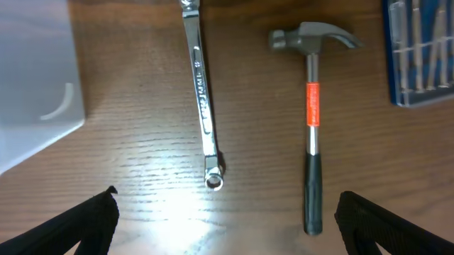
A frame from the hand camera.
Was the camera aimed too far left to have the blue tool case located at (418, 49) centred?
yes

Where, right or left, would the blue tool case located at (418, 49) be in a top-bottom flipped copy of the picture?
right

